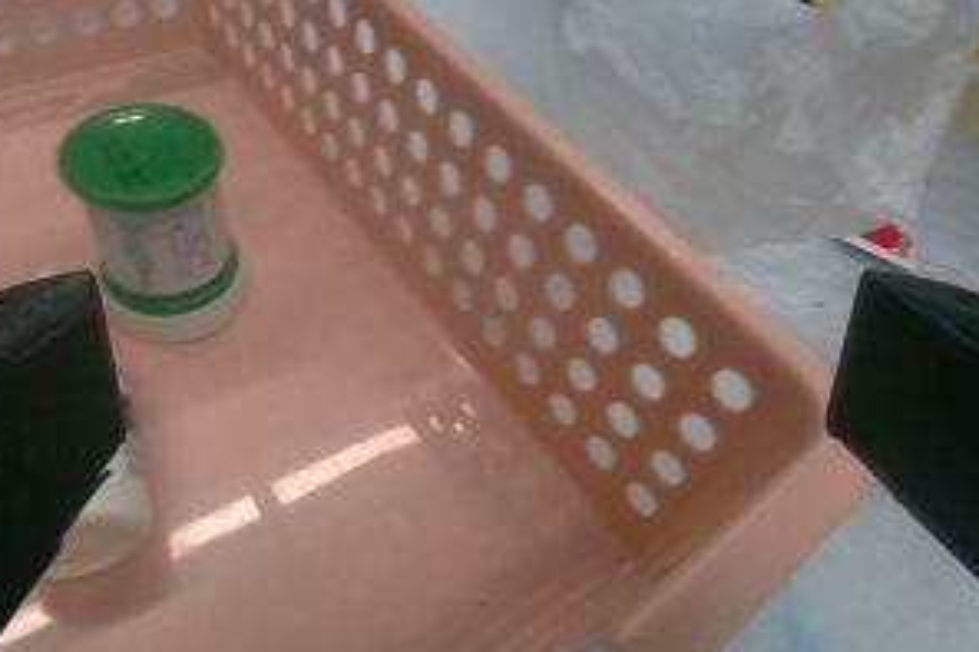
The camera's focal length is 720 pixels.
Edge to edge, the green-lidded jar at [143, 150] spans 3.1 cm.
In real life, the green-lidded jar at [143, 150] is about 6.3 cm long.
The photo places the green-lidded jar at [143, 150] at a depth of 17.8 cm.
